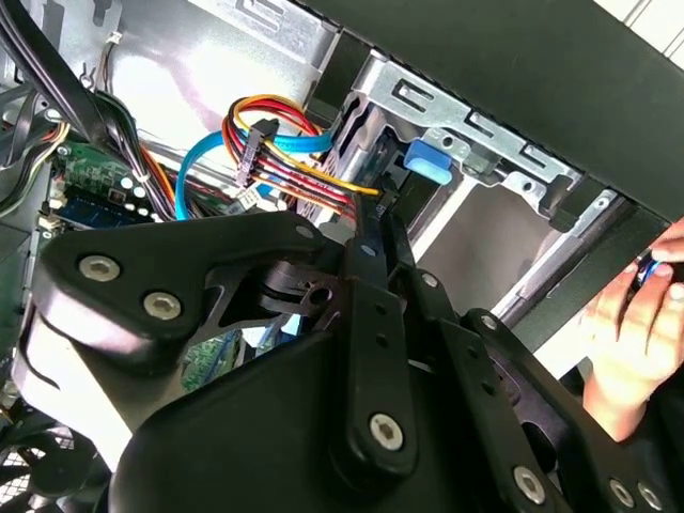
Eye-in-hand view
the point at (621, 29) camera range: 4in.
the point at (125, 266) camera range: 3in.
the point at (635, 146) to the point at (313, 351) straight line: 5in.
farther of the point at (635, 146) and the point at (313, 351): The point at (635, 146).
